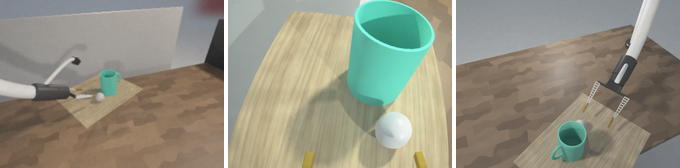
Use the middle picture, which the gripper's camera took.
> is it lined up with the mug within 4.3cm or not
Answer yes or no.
No
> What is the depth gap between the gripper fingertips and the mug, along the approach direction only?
Around 4.7cm
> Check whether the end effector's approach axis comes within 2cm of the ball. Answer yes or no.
No
